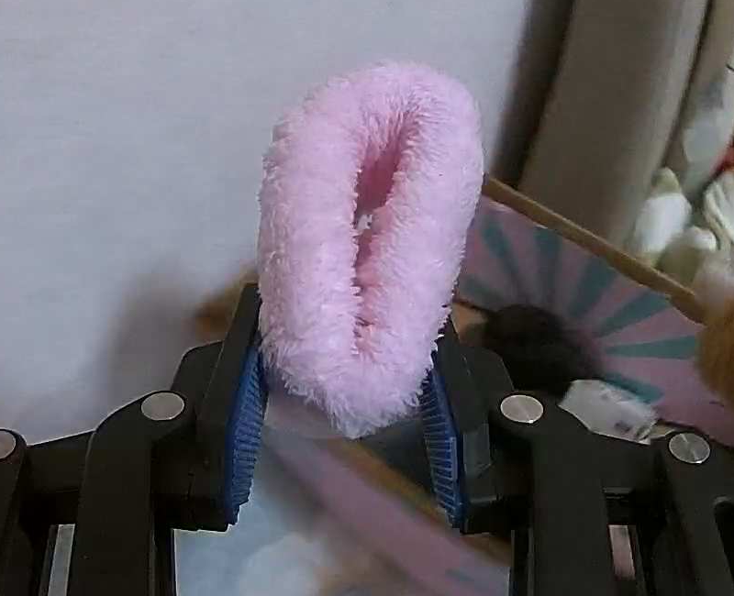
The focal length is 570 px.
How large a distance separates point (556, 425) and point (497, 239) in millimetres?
264

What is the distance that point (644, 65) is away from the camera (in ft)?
1.28

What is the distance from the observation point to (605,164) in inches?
18.42

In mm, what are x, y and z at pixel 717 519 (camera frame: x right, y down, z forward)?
(50, 35, 66)

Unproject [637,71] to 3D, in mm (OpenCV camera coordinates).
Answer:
(225, -175, 396)

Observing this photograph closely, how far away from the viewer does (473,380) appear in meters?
0.10

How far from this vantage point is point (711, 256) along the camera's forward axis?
0.56 m

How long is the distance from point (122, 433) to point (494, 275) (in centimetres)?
30.2

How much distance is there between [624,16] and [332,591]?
462 millimetres

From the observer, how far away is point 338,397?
0.10 m

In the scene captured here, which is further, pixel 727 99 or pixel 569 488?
pixel 727 99

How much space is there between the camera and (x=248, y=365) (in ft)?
0.33

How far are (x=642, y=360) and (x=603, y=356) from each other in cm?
2.7

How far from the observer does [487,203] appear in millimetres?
329

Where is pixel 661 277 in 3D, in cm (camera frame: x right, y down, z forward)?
(15.9, -0.5, 27.7)

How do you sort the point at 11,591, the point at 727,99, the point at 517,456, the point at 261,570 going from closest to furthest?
1. the point at 11,591
2. the point at 517,456
3. the point at 261,570
4. the point at 727,99

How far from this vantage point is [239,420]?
0.09m

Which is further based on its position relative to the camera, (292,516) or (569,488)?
(292,516)

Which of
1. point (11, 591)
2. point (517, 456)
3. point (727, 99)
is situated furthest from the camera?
point (727, 99)

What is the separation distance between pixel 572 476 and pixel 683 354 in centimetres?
26.5

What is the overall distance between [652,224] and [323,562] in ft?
1.70

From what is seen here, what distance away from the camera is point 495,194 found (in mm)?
322
